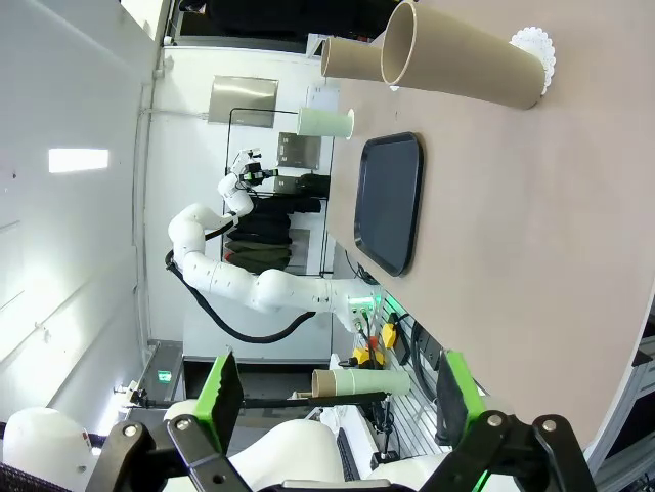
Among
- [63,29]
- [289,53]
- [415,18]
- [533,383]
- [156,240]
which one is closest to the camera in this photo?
[415,18]

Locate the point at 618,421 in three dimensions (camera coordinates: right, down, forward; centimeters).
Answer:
(25.4, 14.5, 23.1)

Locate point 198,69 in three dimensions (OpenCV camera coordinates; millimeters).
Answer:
(-1590, -2256, 3897)

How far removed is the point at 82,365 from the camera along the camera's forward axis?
105.51 inches

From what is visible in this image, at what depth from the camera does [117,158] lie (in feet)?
10.68

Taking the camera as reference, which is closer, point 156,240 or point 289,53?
point 289,53

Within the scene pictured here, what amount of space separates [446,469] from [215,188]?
4541 mm

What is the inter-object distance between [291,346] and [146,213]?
2.59 metres

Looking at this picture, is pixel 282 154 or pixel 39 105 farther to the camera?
pixel 282 154

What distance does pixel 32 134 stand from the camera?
1.78 metres

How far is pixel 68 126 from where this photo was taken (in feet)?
7.27

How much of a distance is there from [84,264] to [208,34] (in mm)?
3052

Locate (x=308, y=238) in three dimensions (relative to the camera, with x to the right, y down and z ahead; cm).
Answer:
(-26.9, -22.9, 471.0)

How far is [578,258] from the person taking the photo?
28.1cm

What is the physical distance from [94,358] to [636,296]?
3.78 m

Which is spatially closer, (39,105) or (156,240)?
(39,105)

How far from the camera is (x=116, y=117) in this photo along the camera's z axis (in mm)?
3050

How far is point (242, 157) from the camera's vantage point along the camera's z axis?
4.500ft

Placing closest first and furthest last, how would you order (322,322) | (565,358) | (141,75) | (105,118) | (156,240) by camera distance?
(565,358) → (105,118) → (141,75) → (156,240) → (322,322)

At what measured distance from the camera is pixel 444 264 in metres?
0.52

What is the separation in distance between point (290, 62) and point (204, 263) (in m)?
3.78

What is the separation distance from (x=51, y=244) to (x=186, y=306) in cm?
249.3

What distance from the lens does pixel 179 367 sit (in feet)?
14.20
